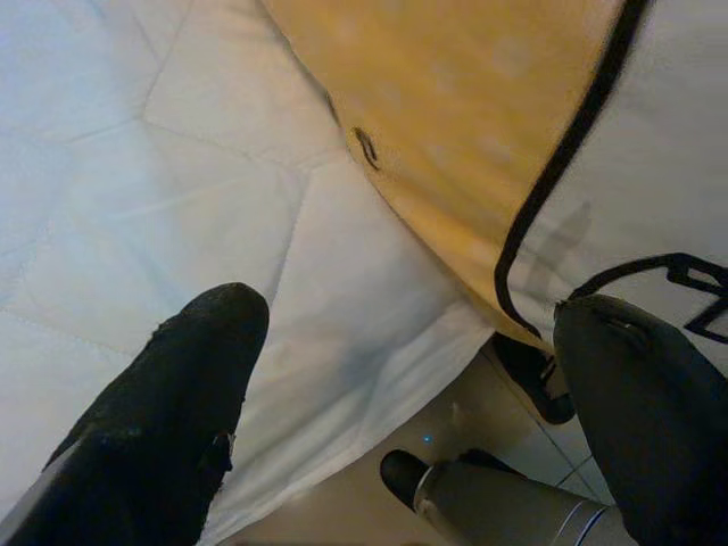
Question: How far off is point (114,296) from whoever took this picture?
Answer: 21.7 cm

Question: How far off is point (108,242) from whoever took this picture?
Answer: 22.2 cm

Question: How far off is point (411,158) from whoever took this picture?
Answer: 20.2 cm

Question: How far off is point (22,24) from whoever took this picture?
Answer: 26.0 cm

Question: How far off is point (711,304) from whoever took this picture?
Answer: 15.1 cm

